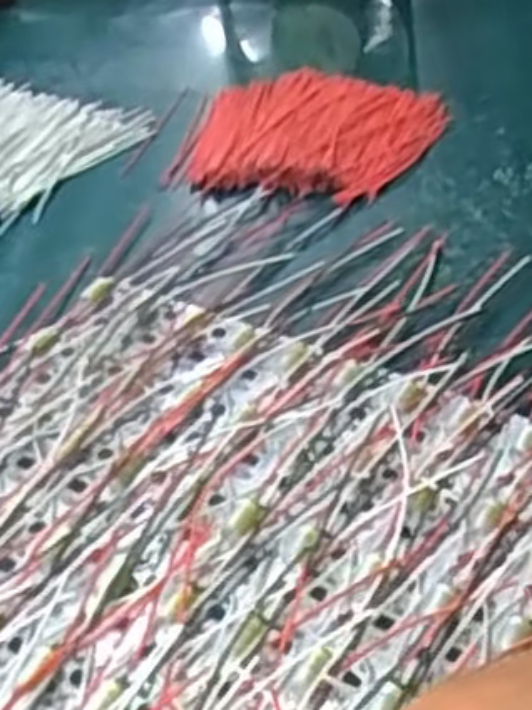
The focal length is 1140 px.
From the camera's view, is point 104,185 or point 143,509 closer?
point 143,509

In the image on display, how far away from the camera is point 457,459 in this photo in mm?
377

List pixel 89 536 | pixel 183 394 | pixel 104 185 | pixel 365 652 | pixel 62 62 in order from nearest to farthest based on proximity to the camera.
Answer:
pixel 365 652 < pixel 89 536 < pixel 183 394 < pixel 104 185 < pixel 62 62

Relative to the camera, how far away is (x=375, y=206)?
0.49 metres

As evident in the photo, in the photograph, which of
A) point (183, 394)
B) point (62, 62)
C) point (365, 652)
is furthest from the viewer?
point (62, 62)

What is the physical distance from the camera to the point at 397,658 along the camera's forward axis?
326mm

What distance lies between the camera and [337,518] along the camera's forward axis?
36.6 cm

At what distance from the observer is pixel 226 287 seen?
0.45m

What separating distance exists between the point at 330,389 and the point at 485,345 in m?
0.06

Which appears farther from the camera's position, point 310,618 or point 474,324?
point 474,324

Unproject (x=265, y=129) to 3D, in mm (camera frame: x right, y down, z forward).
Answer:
(-1, -106, 529)

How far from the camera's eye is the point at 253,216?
1.611 ft

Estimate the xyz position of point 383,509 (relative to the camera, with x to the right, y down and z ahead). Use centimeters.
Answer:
(3.7, 4.8, 36.5)

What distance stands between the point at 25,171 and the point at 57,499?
200 millimetres

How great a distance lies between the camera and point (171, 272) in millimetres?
458

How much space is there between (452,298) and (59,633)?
0.19m

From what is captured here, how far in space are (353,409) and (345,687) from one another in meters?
0.10

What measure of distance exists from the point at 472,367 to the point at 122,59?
0.29 metres

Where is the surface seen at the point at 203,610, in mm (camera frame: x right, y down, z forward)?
(-18, 73, 345)

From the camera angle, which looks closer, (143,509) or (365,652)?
(365,652)

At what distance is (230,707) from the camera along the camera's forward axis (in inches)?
12.63

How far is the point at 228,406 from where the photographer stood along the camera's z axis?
1.334 feet

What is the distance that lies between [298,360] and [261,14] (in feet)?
1.00
